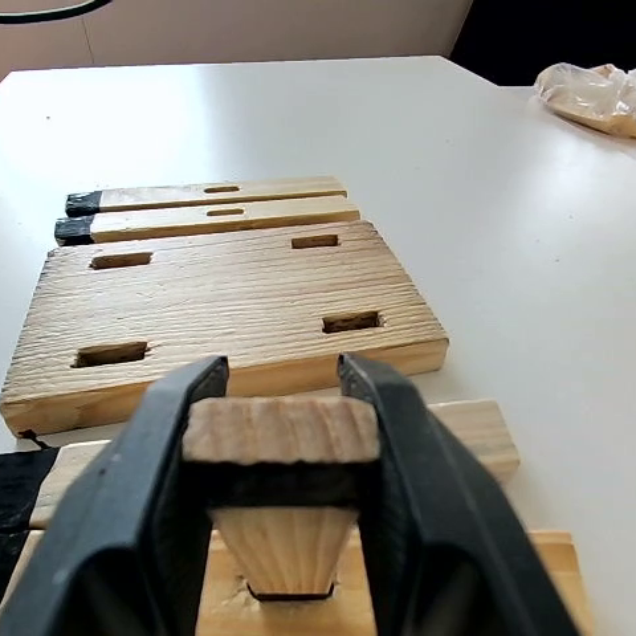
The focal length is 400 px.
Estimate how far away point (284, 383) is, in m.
0.197
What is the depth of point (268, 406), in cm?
7.0
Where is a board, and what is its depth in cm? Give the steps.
Location: (281, 298)
Edges: (18, 346), (410, 282)
Apparent span = √((410 − 18)² + (346 − 282)²) = 397 px
True span ≈ 20.6 cm
Distance = focal length × true span / apparent span = 400 × 20.6 / 397 = 20.8 cm
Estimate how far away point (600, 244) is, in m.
0.317
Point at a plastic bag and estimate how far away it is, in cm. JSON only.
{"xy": [611, 100], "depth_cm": 49.8}
